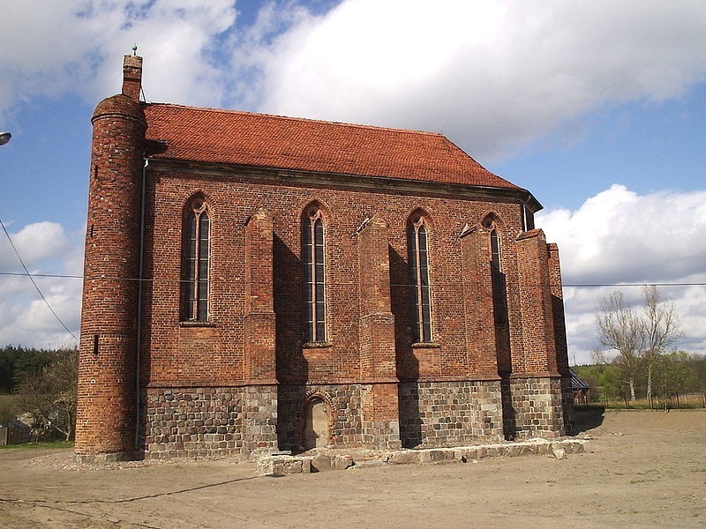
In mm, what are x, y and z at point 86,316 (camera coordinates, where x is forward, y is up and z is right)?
(17609, -1461, -7527)

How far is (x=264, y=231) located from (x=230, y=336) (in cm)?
333

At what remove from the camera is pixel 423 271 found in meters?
21.6

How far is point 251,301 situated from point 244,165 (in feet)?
14.9

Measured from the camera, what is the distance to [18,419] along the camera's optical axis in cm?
3925

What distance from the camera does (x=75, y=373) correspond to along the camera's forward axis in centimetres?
3478

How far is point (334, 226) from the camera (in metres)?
20.8

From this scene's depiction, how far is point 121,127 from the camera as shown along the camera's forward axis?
1861cm

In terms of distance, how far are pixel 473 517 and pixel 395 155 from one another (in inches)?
622

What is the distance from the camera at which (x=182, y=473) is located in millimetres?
15555

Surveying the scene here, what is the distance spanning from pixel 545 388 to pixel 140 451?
12900 mm

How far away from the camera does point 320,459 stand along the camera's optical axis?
1548cm

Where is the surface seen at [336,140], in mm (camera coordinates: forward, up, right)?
(23422, 4666, -614)

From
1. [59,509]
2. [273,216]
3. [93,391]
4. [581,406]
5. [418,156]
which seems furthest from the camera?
[581,406]

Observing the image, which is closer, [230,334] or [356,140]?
[230,334]

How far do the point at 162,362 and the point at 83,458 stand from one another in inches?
126

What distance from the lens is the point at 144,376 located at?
700 inches

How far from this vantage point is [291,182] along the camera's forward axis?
67.5ft

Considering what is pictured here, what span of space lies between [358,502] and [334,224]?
10943mm

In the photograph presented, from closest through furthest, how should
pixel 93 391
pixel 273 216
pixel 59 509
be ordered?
pixel 59 509 → pixel 93 391 → pixel 273 216

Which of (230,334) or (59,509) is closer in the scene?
(59,509)

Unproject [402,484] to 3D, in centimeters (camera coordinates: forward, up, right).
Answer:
(1344, -475, 108)
